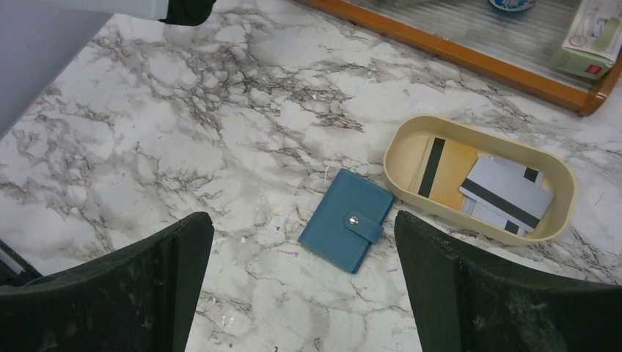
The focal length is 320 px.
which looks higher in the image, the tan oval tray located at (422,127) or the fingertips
the tan oval tray located at (422,127)
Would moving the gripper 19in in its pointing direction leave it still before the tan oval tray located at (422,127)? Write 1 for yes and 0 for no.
0
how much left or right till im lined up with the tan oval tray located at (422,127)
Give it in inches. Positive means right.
5.5
